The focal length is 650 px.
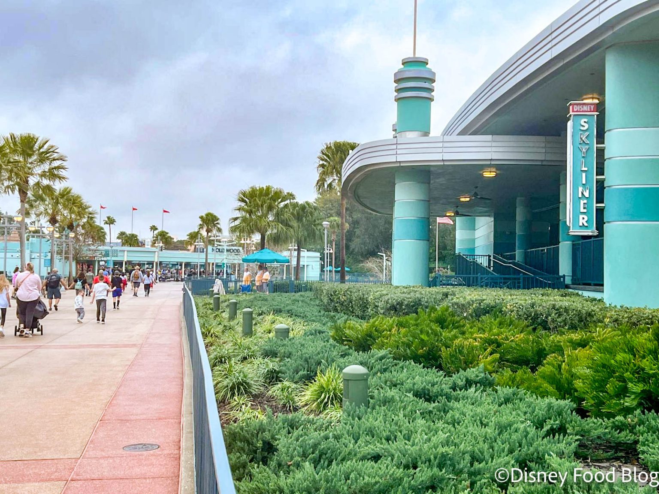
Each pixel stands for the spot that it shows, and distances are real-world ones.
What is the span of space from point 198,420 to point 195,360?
225 centimetres

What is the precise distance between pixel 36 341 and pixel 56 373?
16.2ft

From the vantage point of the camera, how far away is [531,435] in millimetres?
5066

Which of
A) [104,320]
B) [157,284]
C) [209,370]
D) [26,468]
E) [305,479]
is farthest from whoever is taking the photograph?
[157,284]

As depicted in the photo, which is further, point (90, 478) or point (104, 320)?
point (104, 320)

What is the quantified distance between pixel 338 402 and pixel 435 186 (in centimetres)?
1777

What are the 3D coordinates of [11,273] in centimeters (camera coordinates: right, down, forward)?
(-3242, 269, 6631)

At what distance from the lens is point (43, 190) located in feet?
124

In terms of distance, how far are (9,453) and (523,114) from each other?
1547 cm

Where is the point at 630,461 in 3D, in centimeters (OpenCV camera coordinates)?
(240, 171, 517)

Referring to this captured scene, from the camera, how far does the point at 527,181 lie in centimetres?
2239

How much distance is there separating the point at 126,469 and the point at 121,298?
3198cm

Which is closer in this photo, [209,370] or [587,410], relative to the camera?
[209,370]

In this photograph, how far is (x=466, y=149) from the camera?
61.1 ft

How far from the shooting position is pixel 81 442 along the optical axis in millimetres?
6785

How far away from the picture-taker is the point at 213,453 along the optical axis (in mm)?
3221

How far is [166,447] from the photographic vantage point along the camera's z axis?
21.9 feet

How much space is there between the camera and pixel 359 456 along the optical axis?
15.8ft

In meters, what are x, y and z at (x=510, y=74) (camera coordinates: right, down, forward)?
(4.29, -4.09, 15.38)

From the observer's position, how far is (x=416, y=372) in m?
7.65

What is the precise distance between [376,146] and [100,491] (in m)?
15.8

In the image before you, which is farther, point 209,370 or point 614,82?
point 614,82

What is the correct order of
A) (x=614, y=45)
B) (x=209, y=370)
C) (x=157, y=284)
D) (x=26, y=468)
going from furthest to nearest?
(x=157, y=284), (x=614, y=45), (x=26, y=468), (x=209, y=370)
